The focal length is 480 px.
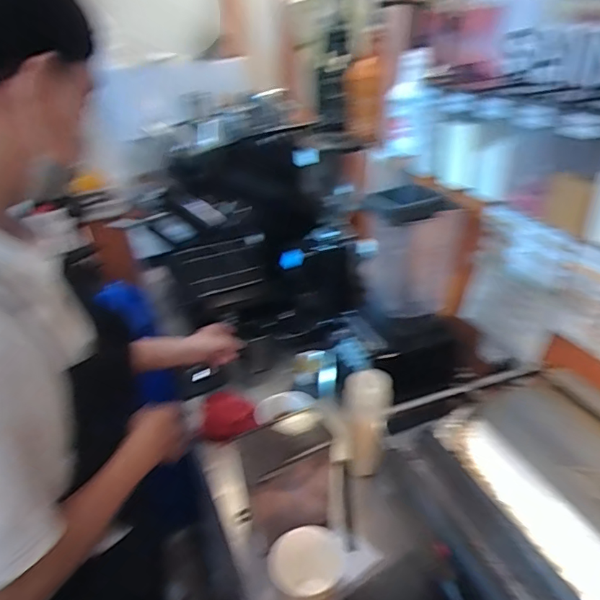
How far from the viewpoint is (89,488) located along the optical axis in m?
0.564

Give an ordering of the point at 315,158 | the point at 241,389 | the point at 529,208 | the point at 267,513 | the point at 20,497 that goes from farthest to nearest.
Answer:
the point at 241,389
the point at 315,158
the point at 529,208
the point at 267,513
the point at 20,497

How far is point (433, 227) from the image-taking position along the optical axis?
0.831 m

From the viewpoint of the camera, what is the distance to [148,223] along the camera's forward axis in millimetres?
1513

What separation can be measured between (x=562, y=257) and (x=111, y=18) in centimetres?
142.5

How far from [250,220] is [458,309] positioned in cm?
57.9

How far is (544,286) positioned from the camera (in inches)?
32.25

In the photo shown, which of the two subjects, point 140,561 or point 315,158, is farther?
point 140,561

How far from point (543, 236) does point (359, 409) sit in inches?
16.59

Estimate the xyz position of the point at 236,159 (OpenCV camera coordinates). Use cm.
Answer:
(-15.5, -34.1, 116.2)

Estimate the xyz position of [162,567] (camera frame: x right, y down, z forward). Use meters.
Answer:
(-0.415, 0.809, 1.442)

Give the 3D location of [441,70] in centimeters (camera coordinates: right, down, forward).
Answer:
(29.2, -47.3, 98.3)

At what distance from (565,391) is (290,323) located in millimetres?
654

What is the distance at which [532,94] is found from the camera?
2.660 ft

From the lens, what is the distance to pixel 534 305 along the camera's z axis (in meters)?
0.851

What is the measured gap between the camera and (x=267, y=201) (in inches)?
48.91

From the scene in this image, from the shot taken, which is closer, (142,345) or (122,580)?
(142,345)

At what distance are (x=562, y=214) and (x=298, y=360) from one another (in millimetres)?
600

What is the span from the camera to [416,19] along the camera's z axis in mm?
1020

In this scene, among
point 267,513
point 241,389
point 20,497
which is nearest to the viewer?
point 20,497

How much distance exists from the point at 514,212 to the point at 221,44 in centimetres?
104.9

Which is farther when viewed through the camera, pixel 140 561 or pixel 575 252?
pixel 140 561

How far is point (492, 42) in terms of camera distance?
89.8 cm
